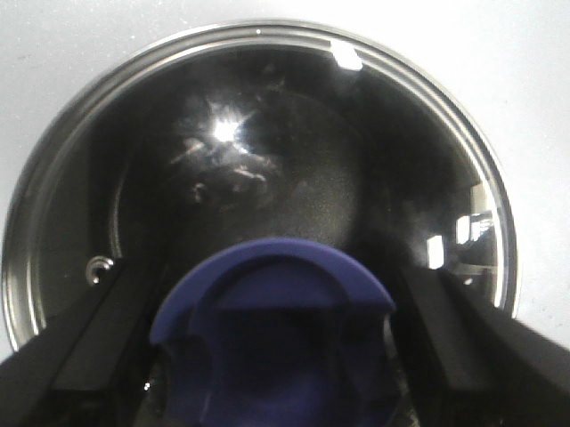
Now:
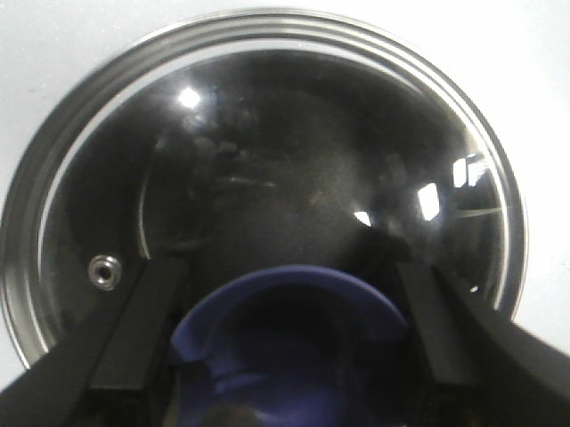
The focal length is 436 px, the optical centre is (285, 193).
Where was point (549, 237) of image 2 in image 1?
[537, 276]
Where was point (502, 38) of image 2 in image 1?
[512, 68]
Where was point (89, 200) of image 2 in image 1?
[70, 161]
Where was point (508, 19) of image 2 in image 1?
[519, 50]
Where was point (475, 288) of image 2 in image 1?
hidden
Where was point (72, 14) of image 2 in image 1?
out of view
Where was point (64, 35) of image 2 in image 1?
out of view
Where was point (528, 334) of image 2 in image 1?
on the gripper
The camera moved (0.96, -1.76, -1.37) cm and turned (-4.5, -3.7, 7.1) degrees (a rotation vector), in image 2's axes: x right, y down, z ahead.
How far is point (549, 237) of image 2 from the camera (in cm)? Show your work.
Match in image 1: (537, 276)
Lens distortion: small
Without the rotation = (537, 276) rotated by (4.5, 3.7, -7.1) degrees = (580, 209)
Disparity in x = 580 - 549 = 31 px
Pixels from centre = 580 - 285 = 295 px
Depth = (focal length * move right - pixels from centre * move ahead) / disparity = (436 * 0.96 - 295 * (-1.37)) / 31 = (418.56 - (-404.15)) / 31 = 822.71 / 31 = 26.5 cm
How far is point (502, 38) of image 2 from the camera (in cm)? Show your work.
Match in image 1: (512, 68)
Lens distortion: small
Without the rotation = (512, 68) rotated by (4.5, 3.7, -7.1) degrees = (536, -6)
Disparity in y = -6 - 38 = -44 px
Pixels from centre = -6 - 193 = -199 px
Depth = (focal length * move down - pixels from centre * move ahead) / disparity = (436 * (-1.76) - (-199) * (-1.37)) / (-44) = (-767.36 - 272.63) / (-44) = -1039.99 / (-44) = 23.6 cm
